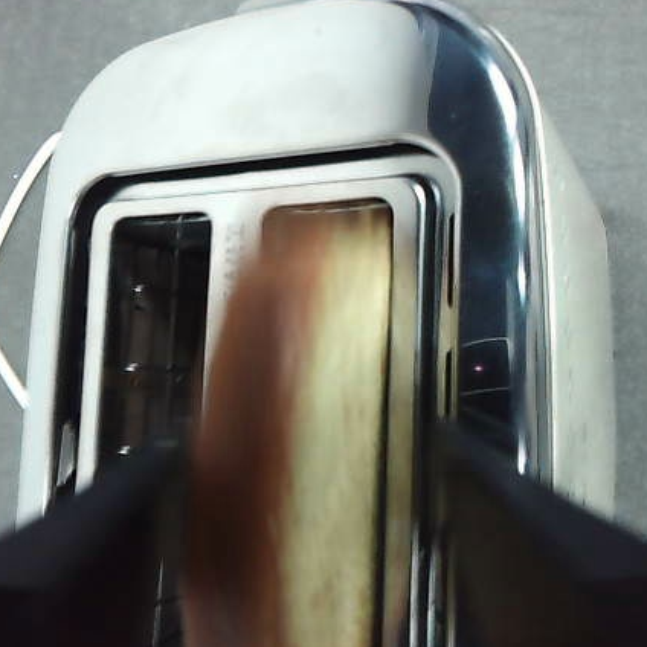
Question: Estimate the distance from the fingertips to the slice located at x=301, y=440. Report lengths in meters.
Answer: 0.007

